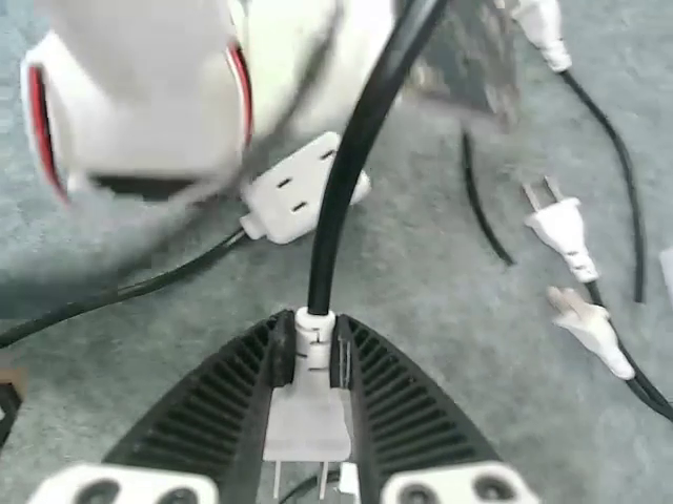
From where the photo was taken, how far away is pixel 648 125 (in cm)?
26.9

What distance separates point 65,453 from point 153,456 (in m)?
0.159

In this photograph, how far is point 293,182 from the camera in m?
0.221

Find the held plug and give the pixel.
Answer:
[306,411]

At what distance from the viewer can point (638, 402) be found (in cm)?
24.2

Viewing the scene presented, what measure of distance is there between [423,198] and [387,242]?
31 millimetres

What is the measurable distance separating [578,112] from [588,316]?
0.114 meters

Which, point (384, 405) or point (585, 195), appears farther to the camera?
point (585, 195)

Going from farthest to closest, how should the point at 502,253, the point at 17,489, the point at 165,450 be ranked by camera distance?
the point at 502,253, the point at 17,489, the point at 165,450

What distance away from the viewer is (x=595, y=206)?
256 millimetres

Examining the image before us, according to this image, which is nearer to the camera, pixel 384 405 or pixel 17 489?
pixel 384 405

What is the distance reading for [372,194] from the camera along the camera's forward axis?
9.79 inches

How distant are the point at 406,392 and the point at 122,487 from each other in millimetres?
55

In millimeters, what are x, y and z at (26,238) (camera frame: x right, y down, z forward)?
(-138, -4, 217)

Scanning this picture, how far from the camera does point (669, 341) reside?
0.250 m

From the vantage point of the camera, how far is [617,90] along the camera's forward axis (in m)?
0.272

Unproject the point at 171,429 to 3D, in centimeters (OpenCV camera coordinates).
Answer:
(-2.9, 3.3, 8.7)

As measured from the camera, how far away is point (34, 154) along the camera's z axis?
0.224 meters
